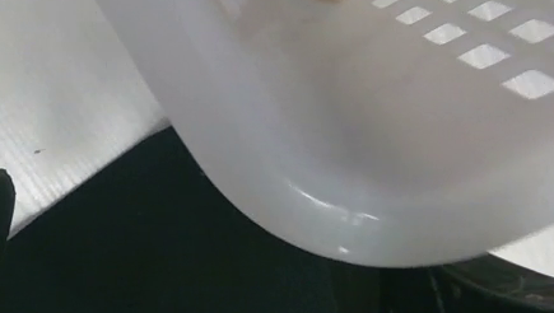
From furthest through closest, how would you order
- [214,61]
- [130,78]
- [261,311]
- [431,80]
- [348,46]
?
[261,311] > [130,78] > [348,46] > [431,80] > [214,61]

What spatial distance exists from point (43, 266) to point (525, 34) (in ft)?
0.547

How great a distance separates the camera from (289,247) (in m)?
0.206

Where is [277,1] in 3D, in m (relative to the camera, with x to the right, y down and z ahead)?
(0.000, -0.049, 0.171)

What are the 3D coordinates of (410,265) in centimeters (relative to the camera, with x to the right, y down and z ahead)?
(2.1, 1.7, 9.5)

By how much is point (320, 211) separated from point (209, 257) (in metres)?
0.119

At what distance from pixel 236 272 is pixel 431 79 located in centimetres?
11.1

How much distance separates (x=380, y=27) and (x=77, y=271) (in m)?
0.134

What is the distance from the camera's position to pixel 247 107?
85 millimetres

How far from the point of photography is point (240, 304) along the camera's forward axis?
0.690 ft

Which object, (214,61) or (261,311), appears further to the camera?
(261,311)

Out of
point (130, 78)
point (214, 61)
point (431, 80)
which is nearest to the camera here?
point (214, 61)

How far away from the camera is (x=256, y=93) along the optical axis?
87 millimetres

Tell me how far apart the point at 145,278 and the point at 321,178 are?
0.129 m

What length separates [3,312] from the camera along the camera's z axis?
194mm

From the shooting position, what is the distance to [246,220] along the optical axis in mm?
201

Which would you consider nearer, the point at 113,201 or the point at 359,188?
the point at 359,188

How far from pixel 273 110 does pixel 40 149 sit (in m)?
0.121

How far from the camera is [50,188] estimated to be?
0.601 feet

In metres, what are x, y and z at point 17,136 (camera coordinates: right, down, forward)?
(-0.089, -0.006, 0.176)

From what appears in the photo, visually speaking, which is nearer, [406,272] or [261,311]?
[406,272]

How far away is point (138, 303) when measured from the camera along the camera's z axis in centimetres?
20.3

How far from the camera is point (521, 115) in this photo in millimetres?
105
